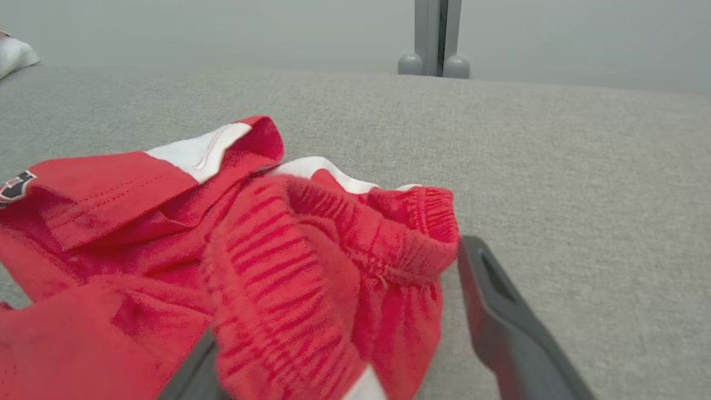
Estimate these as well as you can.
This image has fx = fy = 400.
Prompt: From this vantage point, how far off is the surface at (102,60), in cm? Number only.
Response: 78.2

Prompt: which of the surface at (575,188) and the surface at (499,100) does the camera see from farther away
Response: surface at (499,100)

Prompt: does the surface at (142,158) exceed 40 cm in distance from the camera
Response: No.

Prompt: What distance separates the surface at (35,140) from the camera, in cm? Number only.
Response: 31.8

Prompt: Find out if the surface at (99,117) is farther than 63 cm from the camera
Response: No.

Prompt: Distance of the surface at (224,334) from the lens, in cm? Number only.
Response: 7.4

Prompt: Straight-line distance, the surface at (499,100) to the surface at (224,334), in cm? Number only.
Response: 28.8

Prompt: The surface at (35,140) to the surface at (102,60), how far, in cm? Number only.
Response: 56.0

